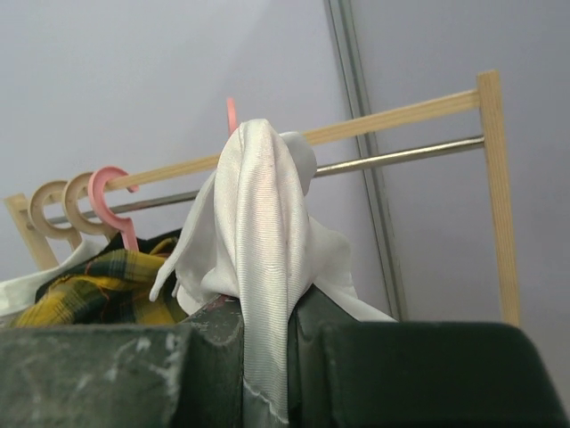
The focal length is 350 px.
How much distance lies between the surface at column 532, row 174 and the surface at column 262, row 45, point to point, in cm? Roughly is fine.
46
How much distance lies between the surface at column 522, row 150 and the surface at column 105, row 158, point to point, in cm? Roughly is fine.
63
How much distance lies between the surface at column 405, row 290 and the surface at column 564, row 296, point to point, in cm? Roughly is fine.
38
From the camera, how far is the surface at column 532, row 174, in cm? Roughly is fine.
39
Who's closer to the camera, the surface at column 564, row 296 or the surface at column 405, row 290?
surface at column 564, row 296
